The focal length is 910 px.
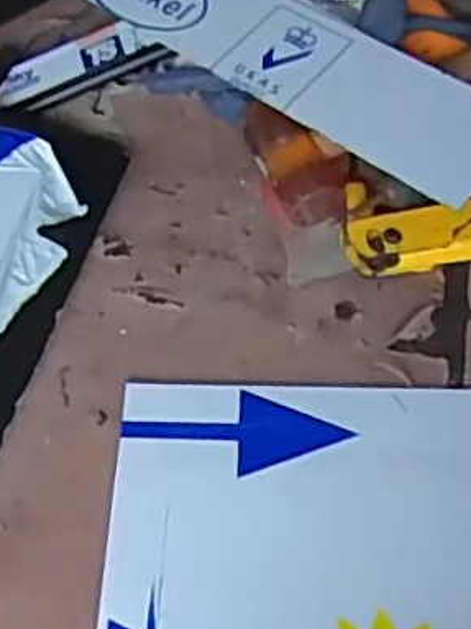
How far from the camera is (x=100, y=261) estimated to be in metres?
0.666

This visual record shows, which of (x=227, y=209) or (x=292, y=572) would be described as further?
(x=227, y=209)

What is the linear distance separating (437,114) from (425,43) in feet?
0.345

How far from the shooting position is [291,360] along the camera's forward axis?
0.626 meters

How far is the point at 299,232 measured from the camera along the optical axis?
67.0 cm

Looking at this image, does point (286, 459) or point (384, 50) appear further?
point (384, 50)

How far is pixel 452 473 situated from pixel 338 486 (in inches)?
2.72

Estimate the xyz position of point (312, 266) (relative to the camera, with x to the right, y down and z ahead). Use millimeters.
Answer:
(55, -35, 659)

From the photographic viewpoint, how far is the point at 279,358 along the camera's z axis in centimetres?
62.8

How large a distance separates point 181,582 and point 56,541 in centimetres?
8.0

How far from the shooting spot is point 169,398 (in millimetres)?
612

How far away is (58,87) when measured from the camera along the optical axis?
0.726 m

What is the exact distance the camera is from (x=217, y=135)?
2.388 feet

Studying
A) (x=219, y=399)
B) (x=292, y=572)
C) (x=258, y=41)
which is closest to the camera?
(x=292, y=572)

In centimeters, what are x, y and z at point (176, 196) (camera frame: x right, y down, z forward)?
(-4.5, -9.1, 69.5)

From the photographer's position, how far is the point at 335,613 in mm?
541

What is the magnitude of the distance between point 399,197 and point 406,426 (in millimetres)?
159

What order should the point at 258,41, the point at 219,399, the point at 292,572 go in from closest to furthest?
1. the point at 292,572
2. the point at 219,399
3. the point at 258,41

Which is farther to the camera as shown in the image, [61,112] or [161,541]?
[61,112]

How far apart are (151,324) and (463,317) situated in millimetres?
212

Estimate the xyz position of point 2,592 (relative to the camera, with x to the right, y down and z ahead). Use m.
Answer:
(-0.137, 0.160, 0.563)

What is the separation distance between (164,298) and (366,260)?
0.474 ft

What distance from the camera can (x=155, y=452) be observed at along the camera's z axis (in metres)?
0.595
